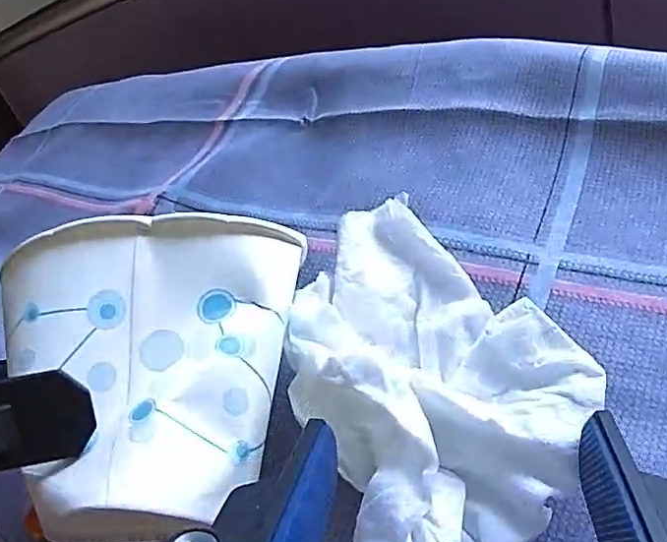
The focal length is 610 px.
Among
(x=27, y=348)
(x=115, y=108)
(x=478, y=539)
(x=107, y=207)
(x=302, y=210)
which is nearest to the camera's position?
(x=478, y=539)

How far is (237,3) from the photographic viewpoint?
0.53 meters

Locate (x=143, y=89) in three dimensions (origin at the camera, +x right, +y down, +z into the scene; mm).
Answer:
(-119, -109, 345)

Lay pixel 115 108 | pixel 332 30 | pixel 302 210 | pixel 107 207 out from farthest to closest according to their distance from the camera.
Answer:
pixel 332 30 → pixel 115 108 → pixel 107 207 → pixel 302 210

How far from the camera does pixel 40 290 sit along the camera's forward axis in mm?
144

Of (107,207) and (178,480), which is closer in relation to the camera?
(178,480)

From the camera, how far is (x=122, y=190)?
10.85 inches

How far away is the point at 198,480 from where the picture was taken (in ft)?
0.39

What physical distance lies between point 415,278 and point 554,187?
56 mm

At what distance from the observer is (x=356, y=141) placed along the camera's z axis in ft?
0.76

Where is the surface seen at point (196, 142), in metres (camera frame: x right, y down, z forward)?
(-0.067, -0.060, 0.279)

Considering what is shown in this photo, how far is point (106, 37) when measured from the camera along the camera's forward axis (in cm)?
58.4

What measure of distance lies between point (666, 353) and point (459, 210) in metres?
0.08

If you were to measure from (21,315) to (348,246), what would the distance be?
0.309 ft

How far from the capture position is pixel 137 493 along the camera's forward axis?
0.368 feet

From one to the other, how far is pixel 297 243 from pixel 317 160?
3.31 inches

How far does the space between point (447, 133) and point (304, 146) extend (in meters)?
0.06

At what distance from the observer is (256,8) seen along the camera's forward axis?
0.52 metres

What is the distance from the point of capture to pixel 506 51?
22.3cm

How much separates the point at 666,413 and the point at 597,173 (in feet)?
0.28

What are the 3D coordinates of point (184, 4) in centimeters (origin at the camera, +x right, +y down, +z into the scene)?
(-15.4, -25.4, 53.6)

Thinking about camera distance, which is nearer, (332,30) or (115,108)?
(115,108)

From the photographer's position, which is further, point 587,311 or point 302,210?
point 302,210
